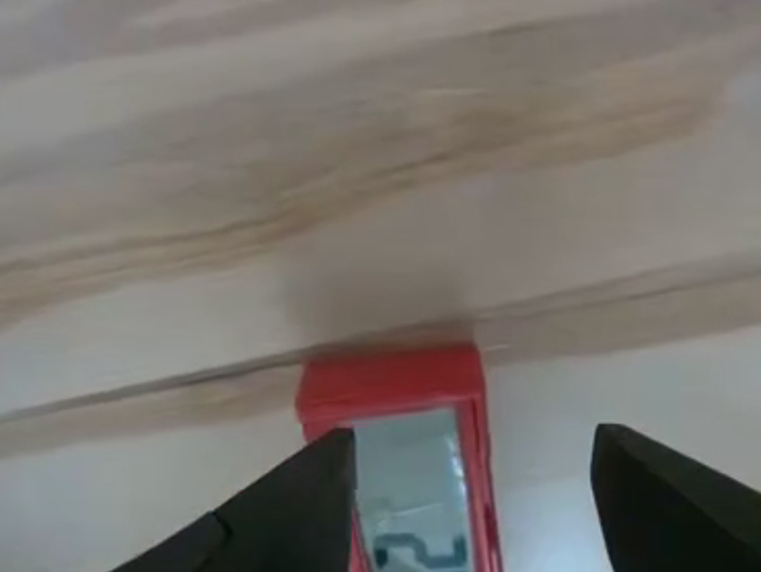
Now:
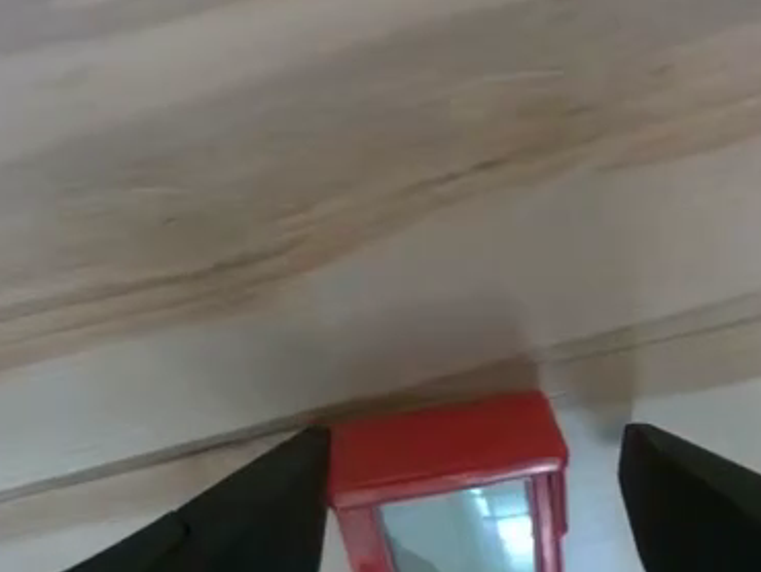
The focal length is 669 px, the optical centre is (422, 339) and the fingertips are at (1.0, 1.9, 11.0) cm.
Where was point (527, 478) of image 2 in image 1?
[457, 407]
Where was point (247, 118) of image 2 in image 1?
[258, 113]
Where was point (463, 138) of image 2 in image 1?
[419, 137]
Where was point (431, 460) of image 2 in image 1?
[382, 390]
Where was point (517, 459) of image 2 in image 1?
[450, 394]
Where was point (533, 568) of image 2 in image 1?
[464, 490]
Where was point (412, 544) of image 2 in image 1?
[362, 454]
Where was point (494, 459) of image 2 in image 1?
[433, 393]
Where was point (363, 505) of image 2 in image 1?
[324, 421]
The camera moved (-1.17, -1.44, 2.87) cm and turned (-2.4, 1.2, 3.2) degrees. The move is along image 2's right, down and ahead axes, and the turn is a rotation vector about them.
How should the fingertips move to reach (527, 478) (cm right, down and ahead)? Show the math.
In image 1: (457, 407)
Lens distortion: small
Without the rotation = (457, 407) rotated by (2.4, -1.2, -3.2) degrees = (446, 377)
Parallax in y = 377 − 478 = -101 px
Pixels from centre = 377 − 339 = 38 px
Depth = (focal length × move down − pixels from centre × move ahead) ÷ parallax = (669 × (-1.44) − 38 × 2.87) ÷ (-101) = (-963.36 − 109.06) ÷ (-101) = -1072.42 ÷ (-101) = 10.6 cm
Right of the camera = (x − centre x) × depth ÷ focal length = (527 − 422) × 10.6 ÷ 669 = 1.7 cm
Down from the camera = (y − centre y) × depth ÷ focal length = (478 − 339) × 10.6 ÷ 669 = 2.2 cm
Offset = (right, down, depth) − fingertips = (1.7, 2.2, 10.6) − (1.0, 1.9, 11.0) = (0.7, 0.3, -0.4) cm
Between the fingers? yes
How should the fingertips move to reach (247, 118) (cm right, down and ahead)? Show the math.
In image 1: (258, 113)
Lens distortion: small
Without the rotation = (258, 113) rotated by (2.4, -1.2, -3.2) degrees = (227, 90)
Parallax in y = 90 − 118 = -28 px
Pixels from centre = 90 − 339 = -249 px
Depth = (focal length × move down − pixels from centre × move ahead) ÷ parallax = (669 × (-1.44) − (-249) × 2.87) ÷ (-28) = (-963.36 − (-714.63)) ÷ (-28) = -248.73 ÷ (-28) = 8.9 cm
Right of the camera = (x − centre x) × depth ÷ focal length = (247 − 422) × 8.9 ÷ 669 = -2.3 cm
Down from the camera = (y − centre y) × depth ÷ focal length = (118 − 339) × 8.9 ÷ 669 = -2.9 cm
Offset = (right, down, depth) − fingertips = (-2.3, -2.9, 8.9) − (1.0, 1.9, 11.0) = (-3.3, -4.8, -2.1) cm
Between the fingers? no
